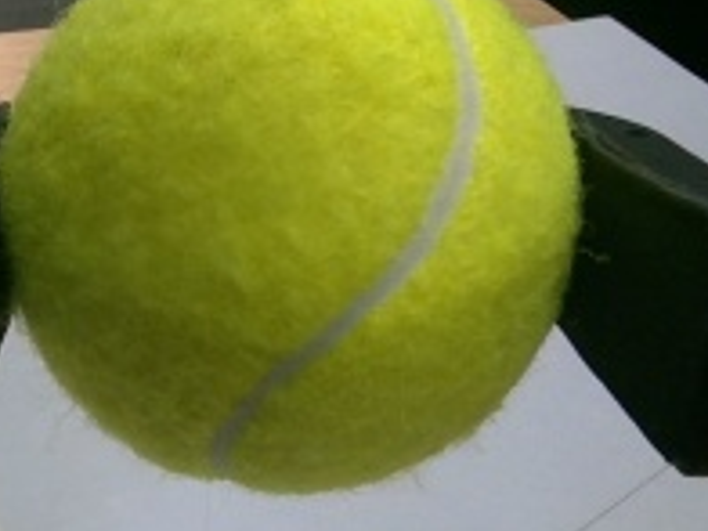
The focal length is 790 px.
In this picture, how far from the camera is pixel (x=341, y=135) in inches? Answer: Approx. 3.0 inches.
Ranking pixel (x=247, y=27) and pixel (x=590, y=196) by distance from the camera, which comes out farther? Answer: Pixel (x=590, y=196).
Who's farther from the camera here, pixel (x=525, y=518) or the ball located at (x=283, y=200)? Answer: Pixel (x=525, y=518).
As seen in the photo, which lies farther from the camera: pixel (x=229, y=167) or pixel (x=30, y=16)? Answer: Pixel (x=30, y=16).
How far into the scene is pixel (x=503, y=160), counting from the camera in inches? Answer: Approx. 3.2 inches.
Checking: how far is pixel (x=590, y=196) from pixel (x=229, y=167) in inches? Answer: Approx. 1.9 inches.
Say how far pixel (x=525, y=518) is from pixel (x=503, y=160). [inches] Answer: Approx. 10.0 inches.
